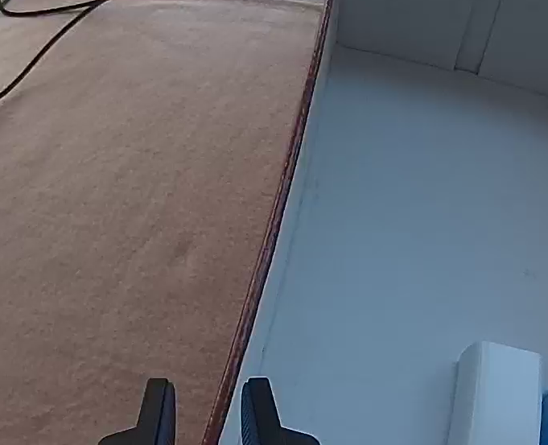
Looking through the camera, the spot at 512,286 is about 0.221 meters away.
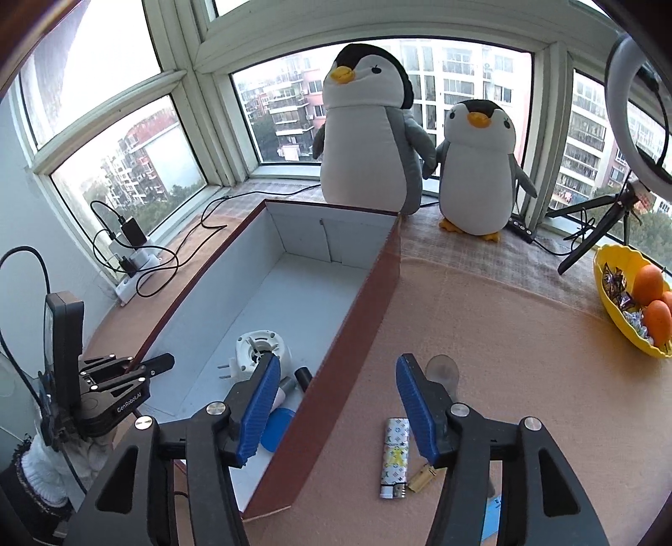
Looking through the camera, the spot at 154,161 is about 0.464 meters away.
